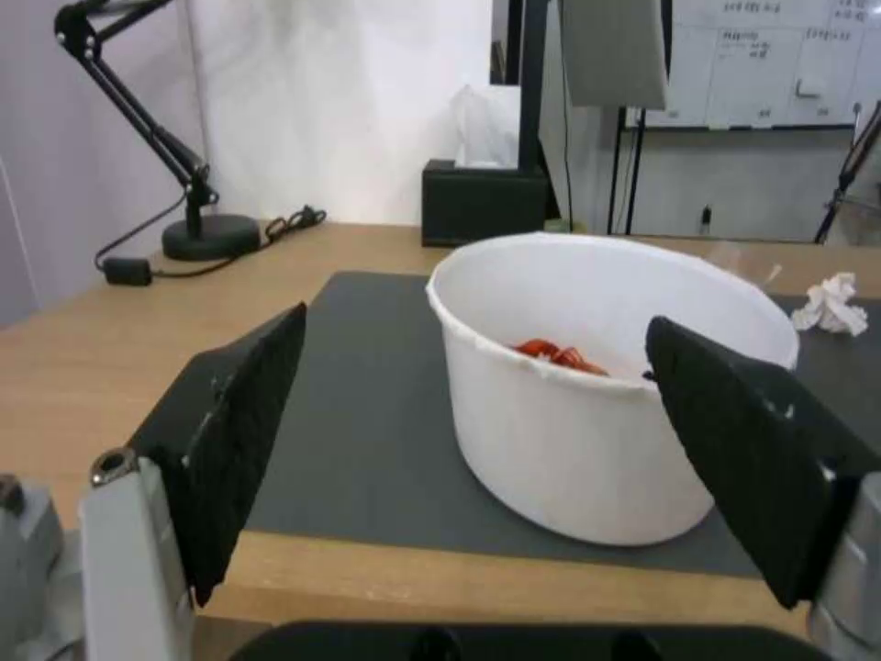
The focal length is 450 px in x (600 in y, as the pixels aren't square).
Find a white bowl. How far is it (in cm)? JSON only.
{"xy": [576, 448], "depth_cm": 23.4}
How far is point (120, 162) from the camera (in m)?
0.83
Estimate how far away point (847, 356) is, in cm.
45.1
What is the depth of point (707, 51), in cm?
253.5
